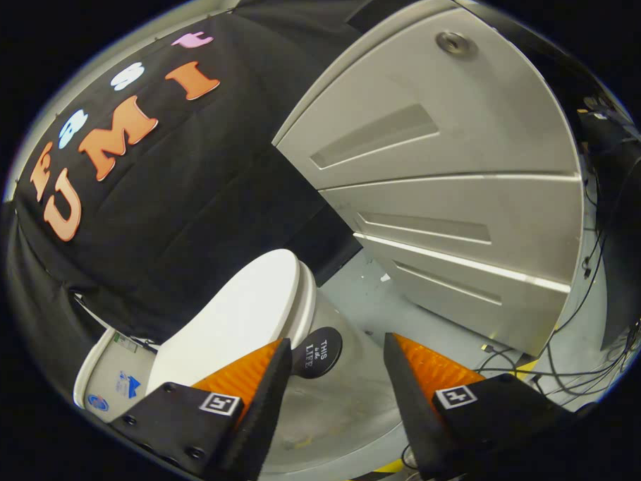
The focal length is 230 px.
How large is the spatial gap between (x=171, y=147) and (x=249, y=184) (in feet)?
1.276

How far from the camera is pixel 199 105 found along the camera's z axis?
68.2 cm

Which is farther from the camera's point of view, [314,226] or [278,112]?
[314,226]

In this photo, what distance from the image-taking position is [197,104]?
67.8 centimetres

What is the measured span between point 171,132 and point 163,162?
14.5cm

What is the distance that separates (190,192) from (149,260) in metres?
0.390

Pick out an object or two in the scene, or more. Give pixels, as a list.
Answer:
- closed toilet lid (237, 317)

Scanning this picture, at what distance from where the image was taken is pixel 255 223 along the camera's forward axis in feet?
3.104

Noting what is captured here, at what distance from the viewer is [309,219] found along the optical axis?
1037mm

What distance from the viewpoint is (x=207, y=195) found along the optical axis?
2.714 feet

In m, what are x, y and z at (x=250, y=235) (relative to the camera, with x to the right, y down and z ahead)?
(-0.298, -0.024, 0.956)

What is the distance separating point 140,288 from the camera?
32.05 inches

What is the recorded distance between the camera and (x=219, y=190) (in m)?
0.842

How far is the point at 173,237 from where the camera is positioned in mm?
820

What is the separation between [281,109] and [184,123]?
0.409m

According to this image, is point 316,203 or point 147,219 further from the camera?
point 316,203

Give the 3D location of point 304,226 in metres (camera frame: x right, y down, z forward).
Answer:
(-0.074, -0.071, 1.039)
